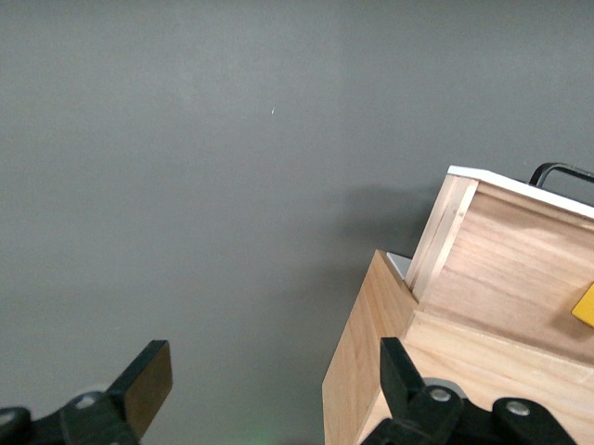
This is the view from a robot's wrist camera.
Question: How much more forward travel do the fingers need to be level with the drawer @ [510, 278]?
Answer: 22.7 centimeters.

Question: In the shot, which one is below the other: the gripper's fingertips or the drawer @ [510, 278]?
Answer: The gripper's fingertips.

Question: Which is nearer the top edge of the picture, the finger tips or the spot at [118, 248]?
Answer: The spot at [118, 248].

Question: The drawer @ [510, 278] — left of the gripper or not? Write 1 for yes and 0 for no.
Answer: 0

